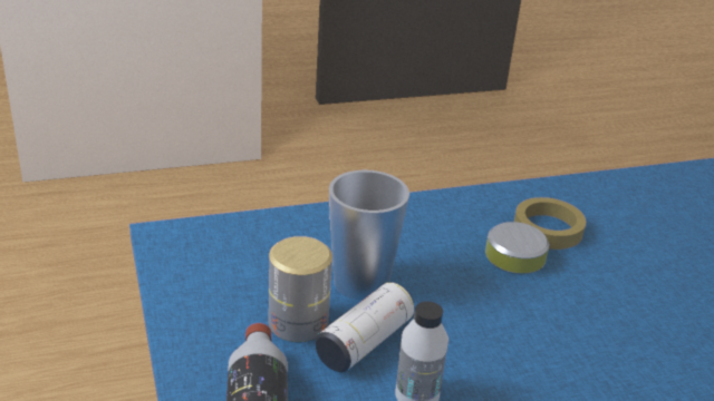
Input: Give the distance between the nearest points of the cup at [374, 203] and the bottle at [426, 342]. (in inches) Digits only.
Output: 5
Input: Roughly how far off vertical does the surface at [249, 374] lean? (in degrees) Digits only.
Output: 75
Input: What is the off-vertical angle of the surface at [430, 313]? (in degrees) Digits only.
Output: 88
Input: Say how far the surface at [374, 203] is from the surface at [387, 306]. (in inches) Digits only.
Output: 6
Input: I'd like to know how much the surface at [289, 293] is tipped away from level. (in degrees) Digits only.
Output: 90
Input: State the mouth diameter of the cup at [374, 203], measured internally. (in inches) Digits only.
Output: 4
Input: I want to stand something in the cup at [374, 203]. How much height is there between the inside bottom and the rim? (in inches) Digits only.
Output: 6
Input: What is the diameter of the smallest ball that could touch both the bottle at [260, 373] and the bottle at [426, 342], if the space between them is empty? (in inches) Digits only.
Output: 5
